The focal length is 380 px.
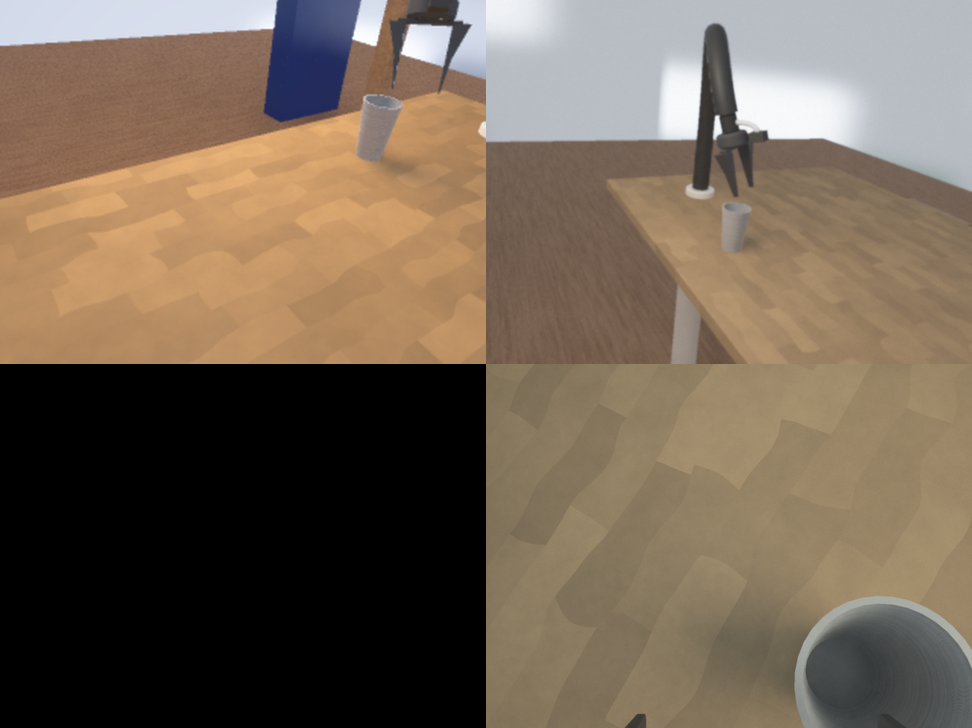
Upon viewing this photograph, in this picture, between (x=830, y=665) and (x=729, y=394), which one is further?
(x=729, y=394)

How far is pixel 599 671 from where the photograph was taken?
0.842ft

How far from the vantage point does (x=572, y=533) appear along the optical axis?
0.936 feet

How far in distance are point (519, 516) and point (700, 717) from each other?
20.1cm

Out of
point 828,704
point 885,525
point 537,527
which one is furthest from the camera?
point 537,527

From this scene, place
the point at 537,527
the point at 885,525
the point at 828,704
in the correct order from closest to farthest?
the point at 828,704 < the point at 885,525 < the point at 537,527

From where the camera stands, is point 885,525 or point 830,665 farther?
point 885,525

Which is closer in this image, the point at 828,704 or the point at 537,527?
the point at 828,704

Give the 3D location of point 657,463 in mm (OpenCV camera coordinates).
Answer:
(-55, -63, 293)

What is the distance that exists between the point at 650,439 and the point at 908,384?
0.661 ft

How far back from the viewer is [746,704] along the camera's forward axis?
0.242m

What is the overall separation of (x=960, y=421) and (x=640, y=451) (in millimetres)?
238

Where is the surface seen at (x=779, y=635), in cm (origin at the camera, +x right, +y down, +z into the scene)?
(3.3, 5.9, 25.1)

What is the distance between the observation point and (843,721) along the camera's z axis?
0.203 meters

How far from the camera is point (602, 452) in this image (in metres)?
0.301

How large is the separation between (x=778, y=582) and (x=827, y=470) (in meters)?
0.090

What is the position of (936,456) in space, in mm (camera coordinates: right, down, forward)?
(147, -64, 272)

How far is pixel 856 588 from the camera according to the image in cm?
25.4

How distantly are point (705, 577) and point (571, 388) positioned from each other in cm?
20.0

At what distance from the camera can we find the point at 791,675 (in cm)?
24.4

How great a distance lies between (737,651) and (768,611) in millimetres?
33

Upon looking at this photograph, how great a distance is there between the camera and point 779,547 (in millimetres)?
266

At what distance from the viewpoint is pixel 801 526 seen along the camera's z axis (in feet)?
0.880
